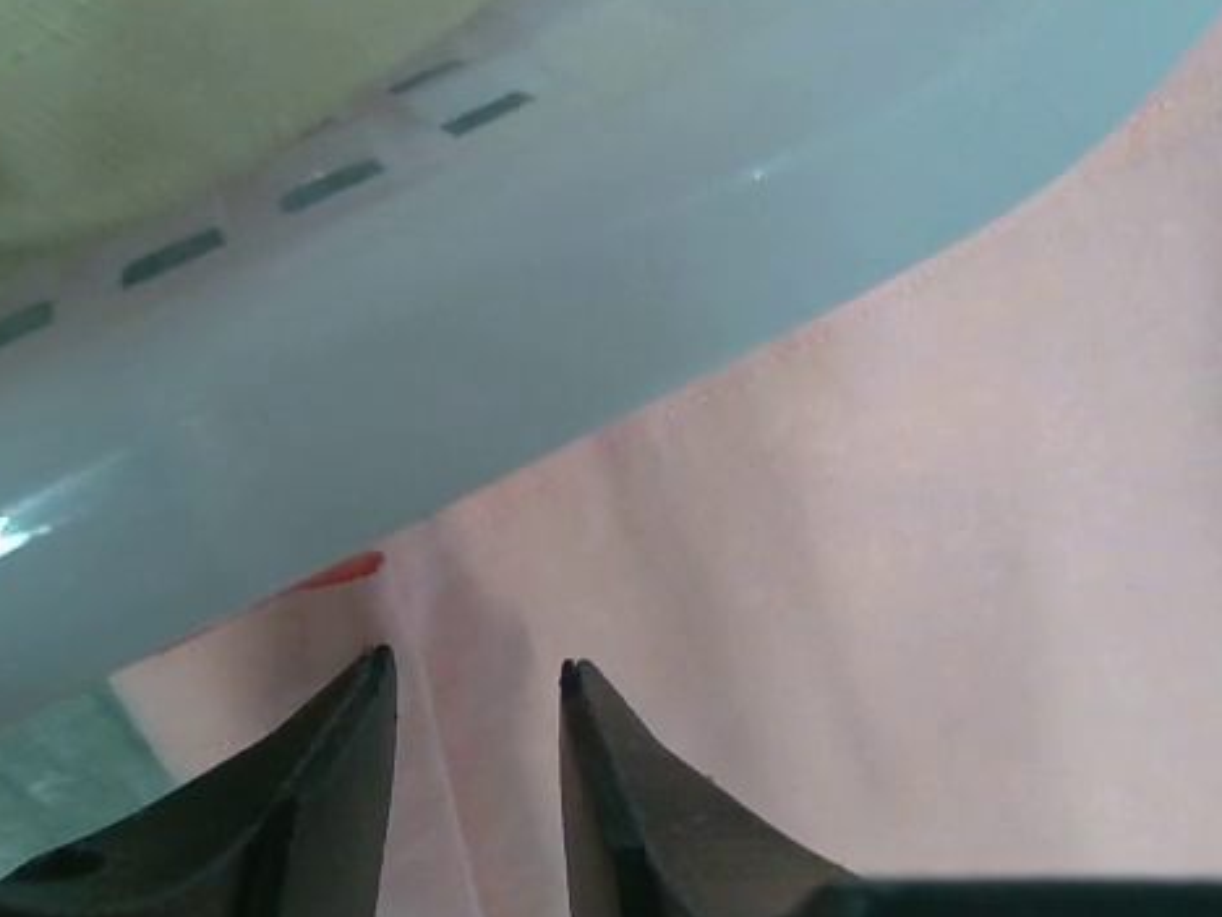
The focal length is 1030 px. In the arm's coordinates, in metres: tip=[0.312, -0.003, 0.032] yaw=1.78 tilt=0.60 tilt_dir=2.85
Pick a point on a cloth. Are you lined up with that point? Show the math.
Cloth: pixel (975, 578)
Where the gripper would land if lowered straight down: (436, 613)
Error right in the picture: about 0.107 m
Error up in the picture: about -0.004 m
Picture right, in the arm's axes = (cos(yaw), sin(yaw)) = (cos(1.78), sin(1.78)) = (-0.208, 0.978)
Picture up, in the arm's axes = (-sin(yaw), cos(yaw)) = (-0.978, -0.208)
Move = error right * picture right + error up * picture up = 0.107 * (-0.208, 0.978) + (-0.004) * (-0.978, -0.208) = (-0.018, 0.105) m
New position = tip + move = (0.312, -0.003) + (-0.018, 0.105) = (0.294, 0.102) m
Distance to move = sqrt((-0.018)^2 + 0.105^2) = 0.107 m
Lined up (within 0.02 m)? 0.107 >= 0.02, so no
